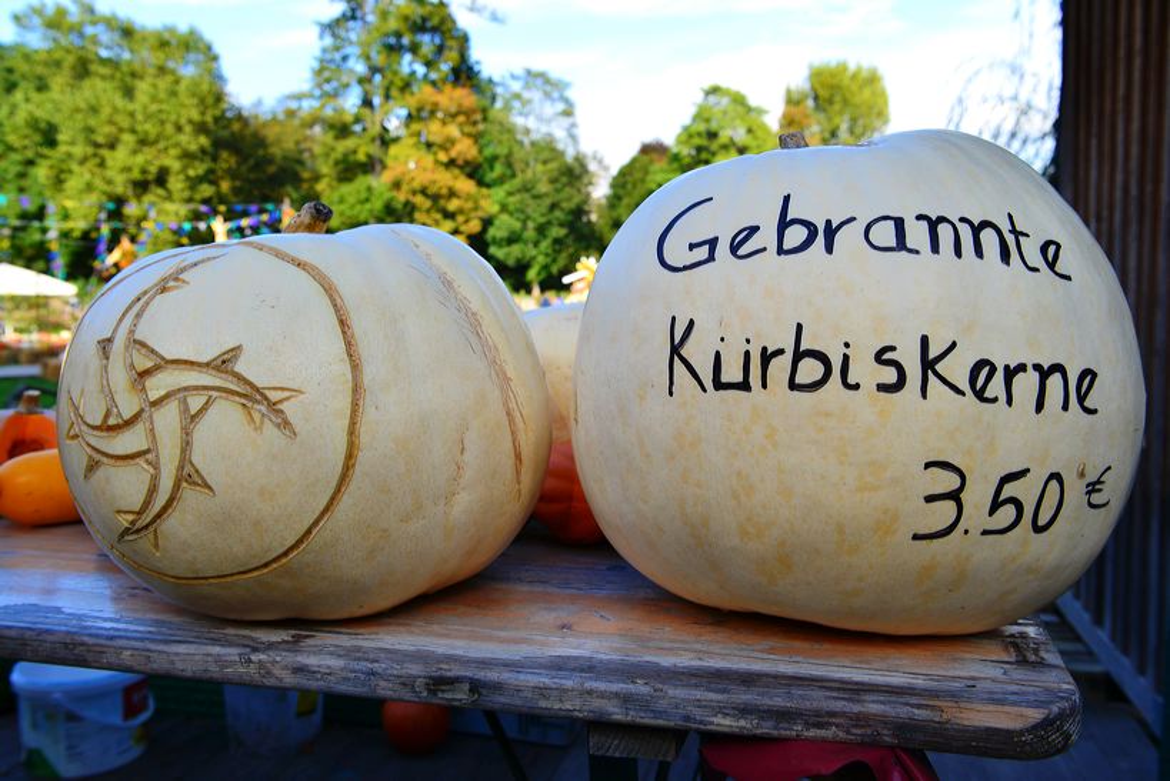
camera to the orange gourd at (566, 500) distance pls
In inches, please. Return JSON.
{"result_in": 43.1}
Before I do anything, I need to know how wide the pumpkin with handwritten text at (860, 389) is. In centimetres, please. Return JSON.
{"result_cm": 37.0}
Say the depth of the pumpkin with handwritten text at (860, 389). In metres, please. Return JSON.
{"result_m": 0.805}
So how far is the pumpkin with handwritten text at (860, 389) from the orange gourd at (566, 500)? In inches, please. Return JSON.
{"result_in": 14.1}
